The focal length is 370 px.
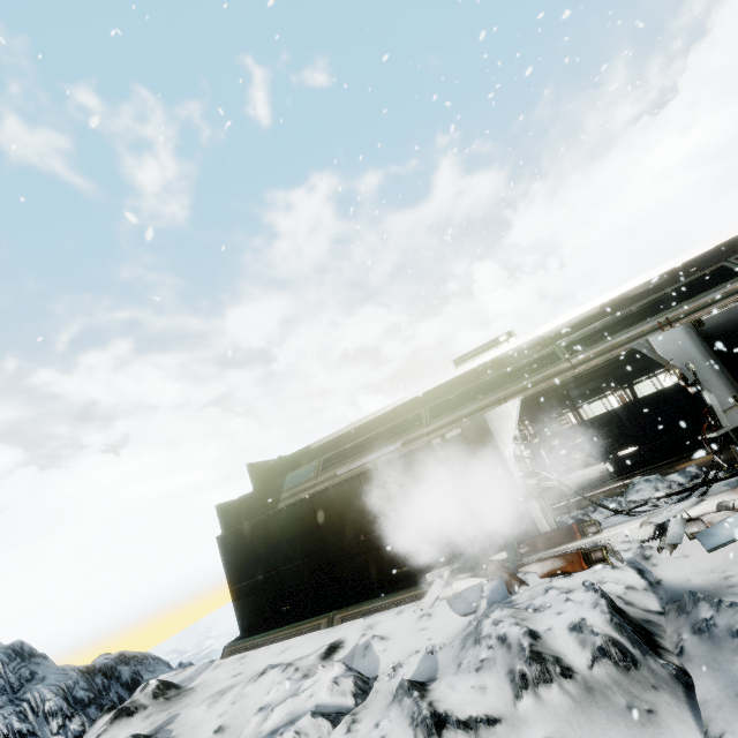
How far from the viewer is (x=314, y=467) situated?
11.0m

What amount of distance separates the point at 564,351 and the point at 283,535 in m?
8.62

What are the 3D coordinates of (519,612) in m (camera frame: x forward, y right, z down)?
(4.82, 1.97, 3.19)

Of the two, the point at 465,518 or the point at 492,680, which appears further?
the point at 465,518

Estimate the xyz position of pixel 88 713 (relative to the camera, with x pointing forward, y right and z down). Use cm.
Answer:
(851, -647, 794)

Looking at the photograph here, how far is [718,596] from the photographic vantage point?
4.15 metres

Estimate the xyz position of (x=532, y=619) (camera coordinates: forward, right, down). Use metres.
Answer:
(4.55, 2.01, 3.09)

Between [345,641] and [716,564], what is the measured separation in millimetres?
6211

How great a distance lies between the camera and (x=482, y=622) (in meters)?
4.80

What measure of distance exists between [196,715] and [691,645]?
788 centimetres

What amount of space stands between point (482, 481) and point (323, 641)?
4.76 metres

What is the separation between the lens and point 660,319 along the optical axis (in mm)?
7590

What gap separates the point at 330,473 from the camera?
10344mm

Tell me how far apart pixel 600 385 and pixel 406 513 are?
1050 centimetres

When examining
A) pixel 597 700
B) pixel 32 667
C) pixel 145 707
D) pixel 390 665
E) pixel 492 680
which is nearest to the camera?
pixel 597 700

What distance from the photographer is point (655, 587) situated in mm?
5016

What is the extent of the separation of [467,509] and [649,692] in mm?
4909

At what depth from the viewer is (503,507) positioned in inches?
304

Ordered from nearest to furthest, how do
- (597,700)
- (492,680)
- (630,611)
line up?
1. (597,700)
2. (492,680)
3. (630,611)

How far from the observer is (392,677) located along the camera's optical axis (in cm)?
546

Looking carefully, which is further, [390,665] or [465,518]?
[465,518]

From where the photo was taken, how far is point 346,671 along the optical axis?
543 centimetres

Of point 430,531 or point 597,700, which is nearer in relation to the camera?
point 597,700
